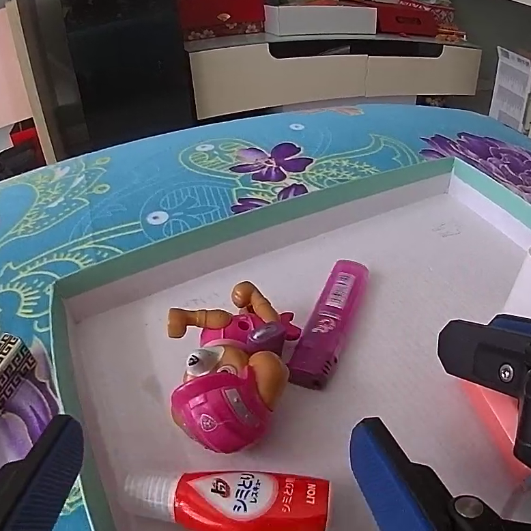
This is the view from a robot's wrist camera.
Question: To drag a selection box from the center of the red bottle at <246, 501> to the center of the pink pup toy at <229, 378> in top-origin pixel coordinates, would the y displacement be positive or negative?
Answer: negative

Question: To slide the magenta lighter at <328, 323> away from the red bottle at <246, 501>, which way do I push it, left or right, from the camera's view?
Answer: right

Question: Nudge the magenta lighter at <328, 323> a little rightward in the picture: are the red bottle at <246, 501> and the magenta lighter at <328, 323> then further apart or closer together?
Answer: further apart

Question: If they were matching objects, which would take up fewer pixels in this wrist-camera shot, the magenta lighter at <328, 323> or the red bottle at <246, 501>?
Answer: the magenta lighter

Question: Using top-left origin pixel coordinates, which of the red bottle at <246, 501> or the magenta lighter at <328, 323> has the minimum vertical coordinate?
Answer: the magenta lighter

